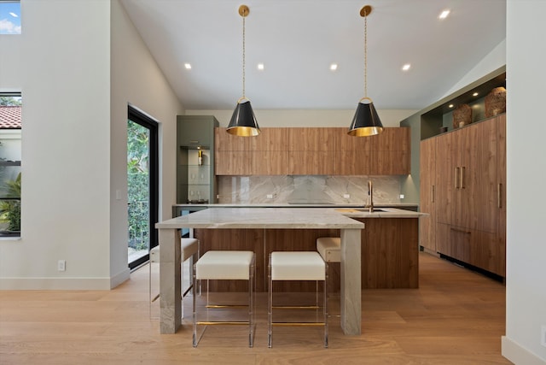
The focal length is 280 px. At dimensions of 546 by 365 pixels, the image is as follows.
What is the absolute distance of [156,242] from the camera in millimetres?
4430

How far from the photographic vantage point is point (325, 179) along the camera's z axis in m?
5.54

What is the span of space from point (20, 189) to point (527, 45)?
15.5 feet

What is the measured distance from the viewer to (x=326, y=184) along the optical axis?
5.54m

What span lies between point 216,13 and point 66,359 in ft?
12.0

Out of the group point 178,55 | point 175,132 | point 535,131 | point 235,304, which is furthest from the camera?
point 175,132

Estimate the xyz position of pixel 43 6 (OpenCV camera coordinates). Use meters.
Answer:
(-2.51, -1.92, 3.00)

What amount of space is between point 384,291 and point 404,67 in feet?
10.9

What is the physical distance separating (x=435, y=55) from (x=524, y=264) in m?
3.40

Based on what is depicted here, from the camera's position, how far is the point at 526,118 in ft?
5.52

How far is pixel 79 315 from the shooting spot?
2379mm

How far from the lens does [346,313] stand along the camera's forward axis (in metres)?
2.06

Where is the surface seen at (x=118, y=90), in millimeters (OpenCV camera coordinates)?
(-1774, -1055, 3150)

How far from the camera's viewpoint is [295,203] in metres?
5.44

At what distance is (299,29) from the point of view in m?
3.59

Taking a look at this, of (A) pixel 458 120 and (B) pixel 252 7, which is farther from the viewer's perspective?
(A) pixel 458 120

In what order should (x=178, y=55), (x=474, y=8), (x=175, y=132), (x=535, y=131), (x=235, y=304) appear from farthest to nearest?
(x=175, y=132) → (x=178, y=55) → (x=474, y=8) → (x=235, y=304) → (x=535, y=131)

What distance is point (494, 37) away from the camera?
3670 millimetres

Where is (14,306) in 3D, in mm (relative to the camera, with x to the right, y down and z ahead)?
(-2410, 1155, 2568)

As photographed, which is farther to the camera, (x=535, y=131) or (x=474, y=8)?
(x=474, y=8)

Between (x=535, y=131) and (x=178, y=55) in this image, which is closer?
(x=535, y=131)

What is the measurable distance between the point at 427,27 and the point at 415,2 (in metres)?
0.46

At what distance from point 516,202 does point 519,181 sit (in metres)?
0.13
